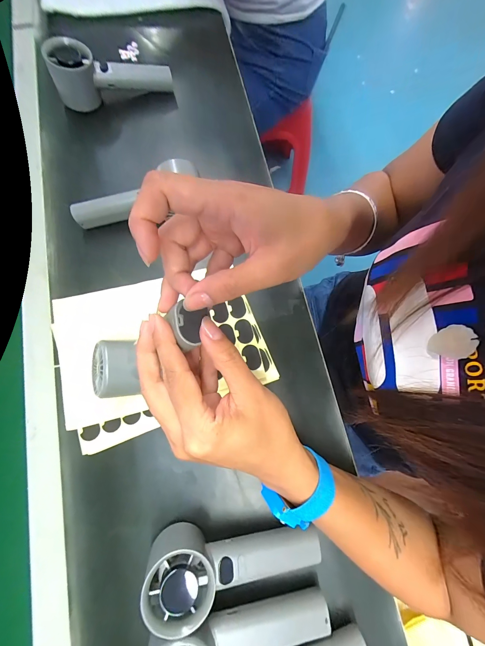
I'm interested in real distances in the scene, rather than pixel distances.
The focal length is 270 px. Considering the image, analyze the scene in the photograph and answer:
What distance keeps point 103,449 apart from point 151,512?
8.3 cm

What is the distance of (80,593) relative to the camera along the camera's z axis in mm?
252

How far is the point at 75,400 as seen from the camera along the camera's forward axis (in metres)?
0.287

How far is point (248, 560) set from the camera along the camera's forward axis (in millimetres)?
239

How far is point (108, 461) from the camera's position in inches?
11.08

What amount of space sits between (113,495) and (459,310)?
0.353 m

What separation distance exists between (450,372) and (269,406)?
133mm

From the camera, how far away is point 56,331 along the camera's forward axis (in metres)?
0.307

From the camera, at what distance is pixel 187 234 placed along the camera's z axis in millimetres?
163

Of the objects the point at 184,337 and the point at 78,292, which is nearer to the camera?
the point at 184,337

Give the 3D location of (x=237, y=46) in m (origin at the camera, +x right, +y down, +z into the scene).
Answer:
(-0.010, -0.585, 0.565)

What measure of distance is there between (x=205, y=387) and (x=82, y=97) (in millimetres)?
441

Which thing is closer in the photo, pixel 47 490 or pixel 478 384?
pixel 478 384

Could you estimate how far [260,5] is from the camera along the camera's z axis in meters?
0.504

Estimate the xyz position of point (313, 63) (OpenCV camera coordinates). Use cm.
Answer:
(16.7, -61.3, 63.2)

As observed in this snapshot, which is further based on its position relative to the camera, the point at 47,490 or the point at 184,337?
the point at 47,490

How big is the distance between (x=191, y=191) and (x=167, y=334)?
0.274ft

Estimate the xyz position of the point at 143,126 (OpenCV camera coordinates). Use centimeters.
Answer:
(-16.0, -31.6, 43.0)

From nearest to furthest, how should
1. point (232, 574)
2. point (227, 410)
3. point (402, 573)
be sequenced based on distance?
1. point (227, 410)
2. point (402, 573)
3. point (232, 574)

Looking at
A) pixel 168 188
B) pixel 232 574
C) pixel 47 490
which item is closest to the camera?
pixel 168 188

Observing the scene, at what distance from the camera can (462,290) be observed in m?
0.183

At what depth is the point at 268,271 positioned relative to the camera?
0.153 meters

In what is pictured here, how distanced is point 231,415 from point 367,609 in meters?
0.281
